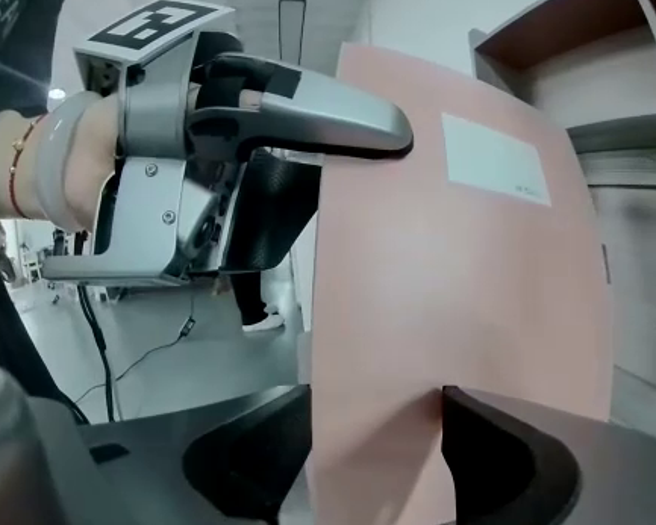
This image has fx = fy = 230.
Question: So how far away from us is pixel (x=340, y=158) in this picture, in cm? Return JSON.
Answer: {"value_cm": 10.3}

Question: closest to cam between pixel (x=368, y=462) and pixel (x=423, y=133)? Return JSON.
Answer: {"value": "pixel (x=368, y=462)"}

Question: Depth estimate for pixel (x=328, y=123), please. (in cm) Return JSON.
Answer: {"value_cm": 8.7}

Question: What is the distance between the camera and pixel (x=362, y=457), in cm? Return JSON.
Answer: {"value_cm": 7.7}

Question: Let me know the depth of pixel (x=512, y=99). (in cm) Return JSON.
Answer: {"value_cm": 11.7}

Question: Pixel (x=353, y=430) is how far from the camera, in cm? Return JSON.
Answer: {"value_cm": 8.1}

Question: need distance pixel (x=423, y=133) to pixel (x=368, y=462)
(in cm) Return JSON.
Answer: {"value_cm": 16.2}

